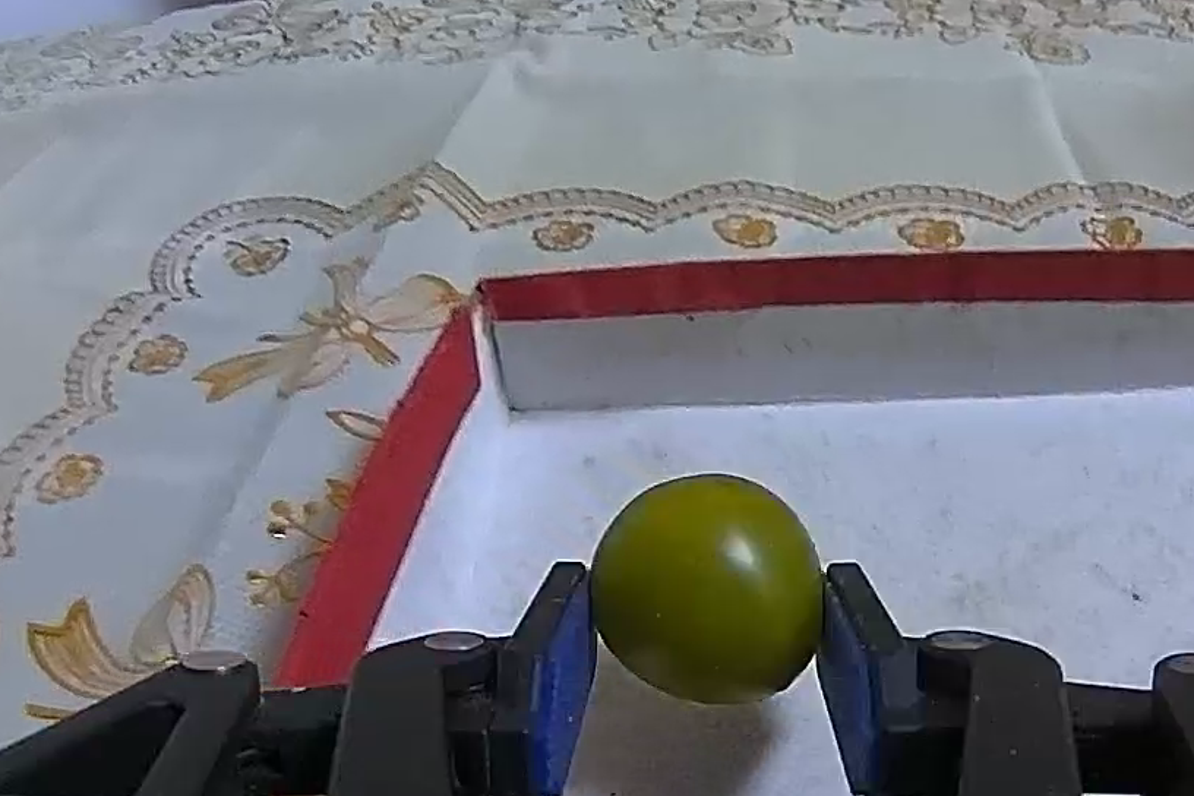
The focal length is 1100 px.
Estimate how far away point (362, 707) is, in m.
0.087
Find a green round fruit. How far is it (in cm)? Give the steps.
Pixel: (703, 584)
Edge pixels: (706, 474), (706, 703)
Size in pixels = 703 − 474 = 229 px
True size ≈ 3.1 cm
Distance = focal length × true size ÷ size in pixels = 1100 × 3.1 ÷ 229 = 14.9 cm
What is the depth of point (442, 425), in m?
0.210
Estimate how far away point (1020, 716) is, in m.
0.088
